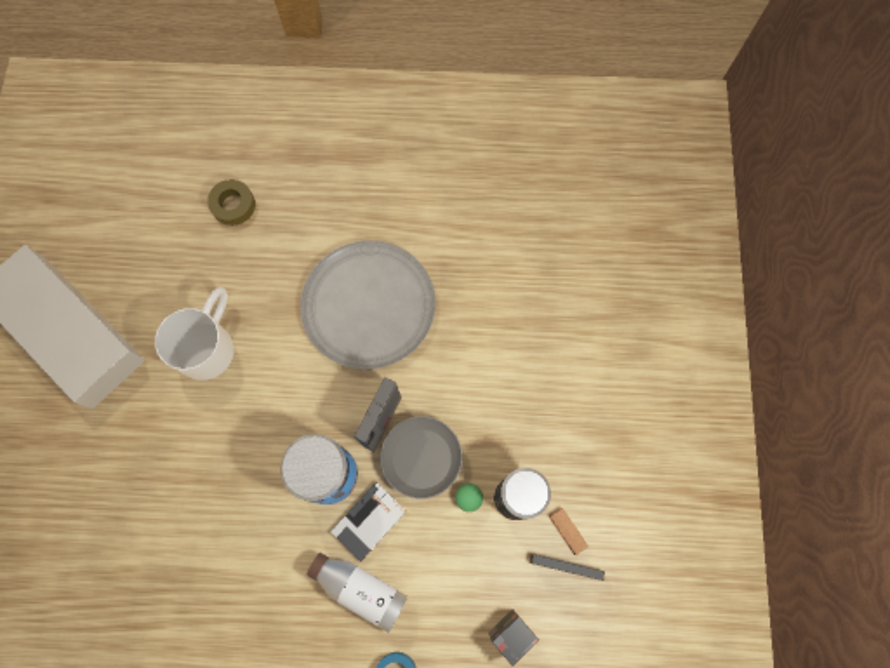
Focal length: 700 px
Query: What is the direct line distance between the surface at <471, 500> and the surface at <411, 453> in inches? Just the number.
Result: 3.9
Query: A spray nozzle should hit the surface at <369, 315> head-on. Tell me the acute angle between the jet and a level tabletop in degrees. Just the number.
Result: 90
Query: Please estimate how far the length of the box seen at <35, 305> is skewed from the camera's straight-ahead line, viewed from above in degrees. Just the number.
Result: 46
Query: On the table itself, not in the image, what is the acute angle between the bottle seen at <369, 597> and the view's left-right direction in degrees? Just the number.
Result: 29
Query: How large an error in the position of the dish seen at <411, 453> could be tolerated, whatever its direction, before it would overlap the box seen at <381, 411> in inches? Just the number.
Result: 0.3
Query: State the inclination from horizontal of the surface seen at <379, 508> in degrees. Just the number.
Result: 0
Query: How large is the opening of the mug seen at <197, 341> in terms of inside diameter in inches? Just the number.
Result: 3.0
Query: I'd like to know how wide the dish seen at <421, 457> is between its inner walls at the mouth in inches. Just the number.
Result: 3.8
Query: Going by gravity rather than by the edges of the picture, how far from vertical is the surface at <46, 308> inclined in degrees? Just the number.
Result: 90
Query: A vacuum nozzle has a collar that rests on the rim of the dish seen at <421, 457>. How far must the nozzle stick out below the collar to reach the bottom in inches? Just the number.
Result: 0.9
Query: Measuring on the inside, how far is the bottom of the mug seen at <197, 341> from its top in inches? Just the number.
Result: 2.5
